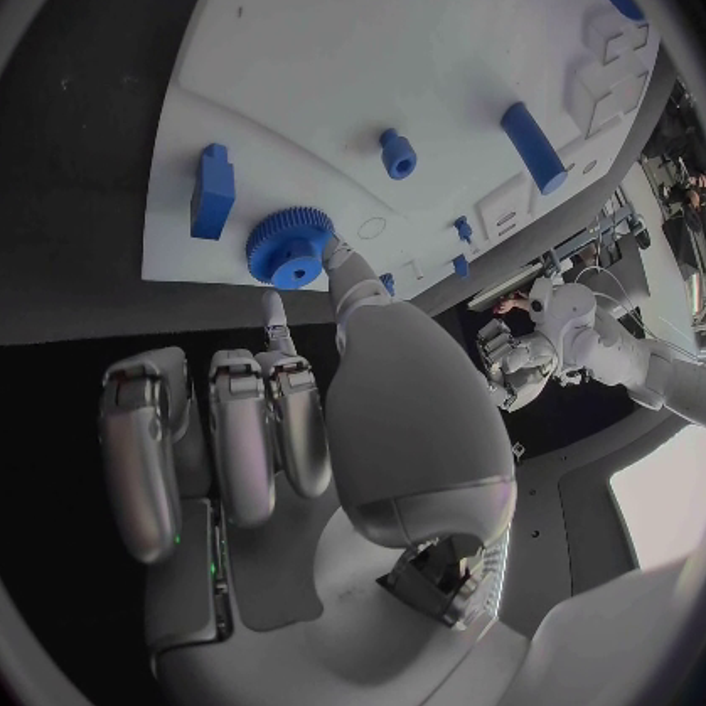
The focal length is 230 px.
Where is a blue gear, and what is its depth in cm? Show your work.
Position in the image: (288, 246)
Edge pixels: (289, 209), (289, 288)
Apparent size = 288 - 209 = 79 px
Real size ~ 4.4 cm
Distance = focal length * real size / apparent size = 230 * 4.4 / 79 = 12.8 cm
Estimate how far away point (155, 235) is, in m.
0.094
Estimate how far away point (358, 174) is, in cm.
9.7
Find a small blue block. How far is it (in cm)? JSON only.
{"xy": [214, 187], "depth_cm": 6.6}
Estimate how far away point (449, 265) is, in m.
0.306
